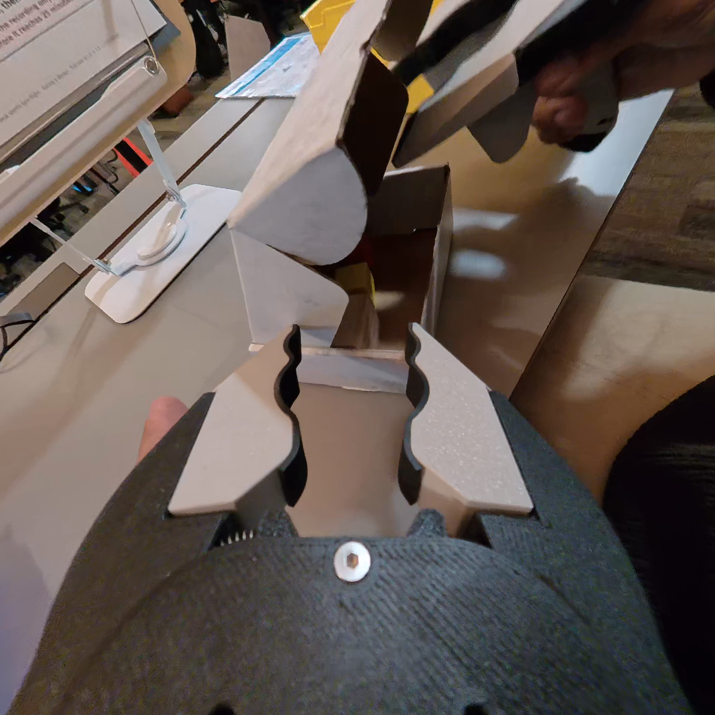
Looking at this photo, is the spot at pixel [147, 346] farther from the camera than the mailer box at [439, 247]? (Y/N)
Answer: Y.
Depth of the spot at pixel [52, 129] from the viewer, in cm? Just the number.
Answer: 24.3
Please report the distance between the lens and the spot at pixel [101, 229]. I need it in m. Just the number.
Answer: 0.516
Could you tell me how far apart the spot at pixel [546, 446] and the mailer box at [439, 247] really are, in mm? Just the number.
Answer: 148
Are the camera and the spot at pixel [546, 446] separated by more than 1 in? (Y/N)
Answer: Y.
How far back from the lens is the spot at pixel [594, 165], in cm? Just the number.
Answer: 23.2
